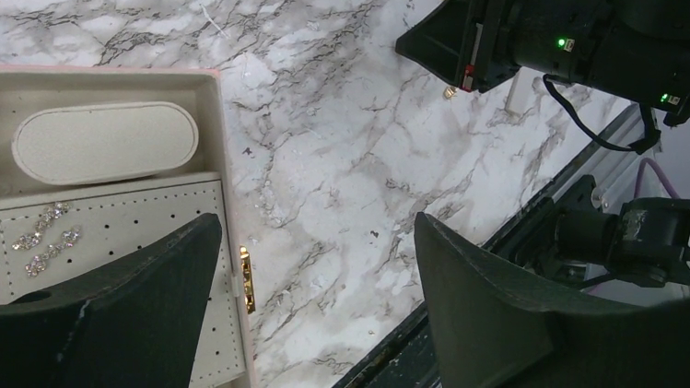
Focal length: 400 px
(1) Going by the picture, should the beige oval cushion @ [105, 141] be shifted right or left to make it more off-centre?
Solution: Left
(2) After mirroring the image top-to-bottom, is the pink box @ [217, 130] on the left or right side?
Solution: Left
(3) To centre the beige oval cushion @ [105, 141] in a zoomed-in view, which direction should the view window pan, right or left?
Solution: Left
